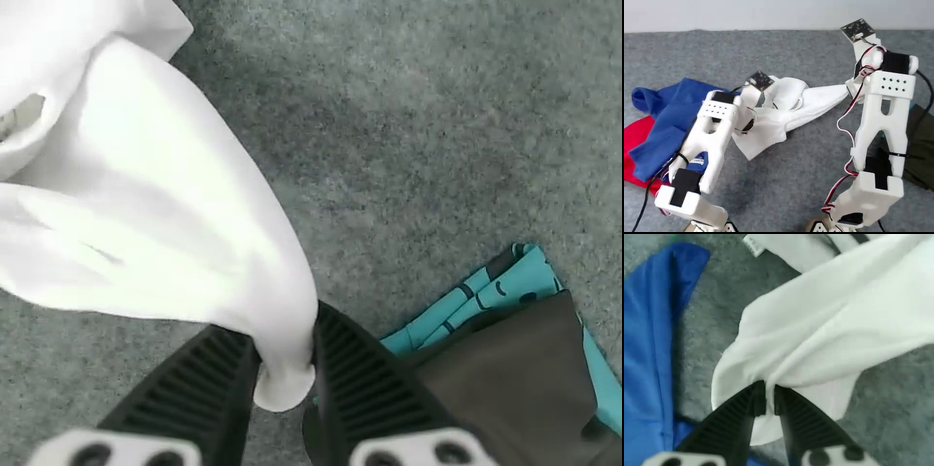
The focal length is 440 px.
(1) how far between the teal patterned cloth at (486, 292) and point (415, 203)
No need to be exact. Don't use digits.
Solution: Three inches.
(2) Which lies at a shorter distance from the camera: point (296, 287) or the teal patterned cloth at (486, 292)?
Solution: Point (296, 287).
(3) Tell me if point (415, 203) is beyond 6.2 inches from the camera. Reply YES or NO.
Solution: YES.
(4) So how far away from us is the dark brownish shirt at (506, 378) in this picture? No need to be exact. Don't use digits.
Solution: Ten inches.
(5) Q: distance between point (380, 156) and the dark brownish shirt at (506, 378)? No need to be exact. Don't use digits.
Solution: Six inches.
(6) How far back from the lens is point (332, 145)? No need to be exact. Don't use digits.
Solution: Ten inches.
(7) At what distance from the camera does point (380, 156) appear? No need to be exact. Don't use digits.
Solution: Ten inches.
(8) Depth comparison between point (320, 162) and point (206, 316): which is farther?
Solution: Point (320, 162).
